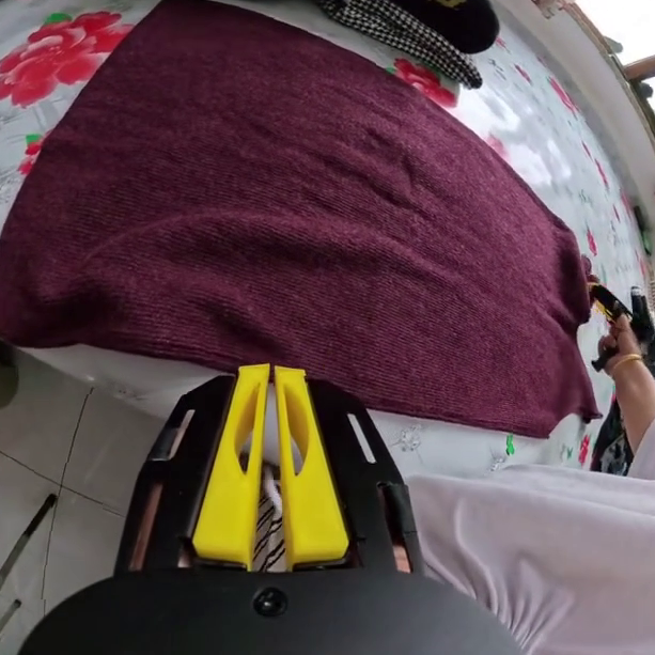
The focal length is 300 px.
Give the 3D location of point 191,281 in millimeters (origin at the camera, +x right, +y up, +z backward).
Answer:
(-110, 40, -231)

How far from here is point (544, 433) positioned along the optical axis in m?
0.467

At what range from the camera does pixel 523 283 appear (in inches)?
18.33

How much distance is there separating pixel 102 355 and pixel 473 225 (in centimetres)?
49.5

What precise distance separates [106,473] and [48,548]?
0.522 metres

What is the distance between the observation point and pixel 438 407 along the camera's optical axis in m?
0.343

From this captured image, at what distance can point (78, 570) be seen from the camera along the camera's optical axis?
0.715 m

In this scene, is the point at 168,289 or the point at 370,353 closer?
the point at 168,289

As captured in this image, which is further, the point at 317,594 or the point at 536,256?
the point at 536,256

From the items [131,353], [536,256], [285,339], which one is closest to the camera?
[131,353]

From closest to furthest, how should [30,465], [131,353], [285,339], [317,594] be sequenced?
[317,594]
[131,353]
[285,339]
[30,465]

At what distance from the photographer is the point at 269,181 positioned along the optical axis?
0.293 metres

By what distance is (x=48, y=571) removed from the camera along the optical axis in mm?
638

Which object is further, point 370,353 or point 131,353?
point 370,353

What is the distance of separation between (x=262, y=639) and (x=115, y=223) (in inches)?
11.79

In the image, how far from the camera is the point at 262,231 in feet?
0.873

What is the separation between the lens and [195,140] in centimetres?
26.1

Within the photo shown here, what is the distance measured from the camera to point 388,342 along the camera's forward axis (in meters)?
0.322

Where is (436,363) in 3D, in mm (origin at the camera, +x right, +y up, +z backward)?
(133, -41, -354)

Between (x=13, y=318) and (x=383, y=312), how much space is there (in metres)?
0.363

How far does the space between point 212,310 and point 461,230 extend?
13.94 inches

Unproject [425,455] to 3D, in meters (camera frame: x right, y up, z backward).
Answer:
(0.128, -0.155, -0.348)

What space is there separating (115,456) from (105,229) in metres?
1.112
